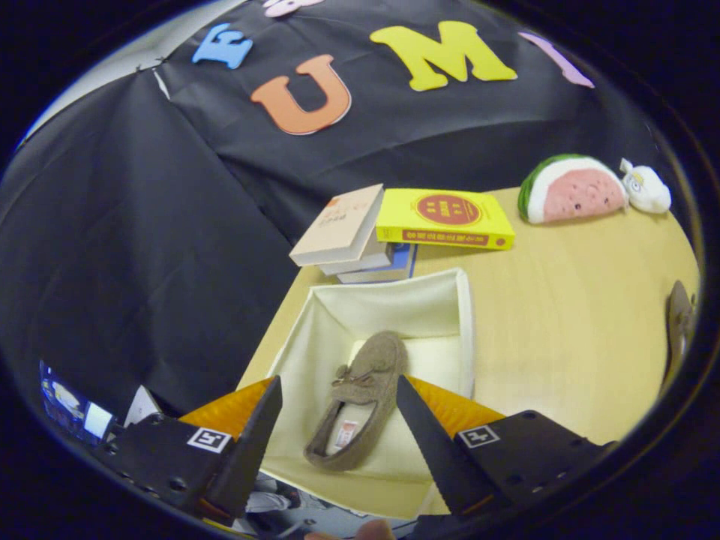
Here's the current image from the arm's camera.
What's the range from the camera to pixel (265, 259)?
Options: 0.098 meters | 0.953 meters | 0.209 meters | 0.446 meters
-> 0.953 meters
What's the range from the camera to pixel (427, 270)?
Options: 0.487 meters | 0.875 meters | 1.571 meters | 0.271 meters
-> 0.487 meters
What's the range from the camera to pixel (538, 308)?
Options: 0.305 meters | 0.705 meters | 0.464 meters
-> 0.305 meters
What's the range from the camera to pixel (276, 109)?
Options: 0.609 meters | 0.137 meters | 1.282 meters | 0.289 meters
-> 0.609 meters
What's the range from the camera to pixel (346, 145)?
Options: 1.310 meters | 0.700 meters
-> 0.700 meters
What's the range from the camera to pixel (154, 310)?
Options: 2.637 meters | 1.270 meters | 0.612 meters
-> 0.612 meters
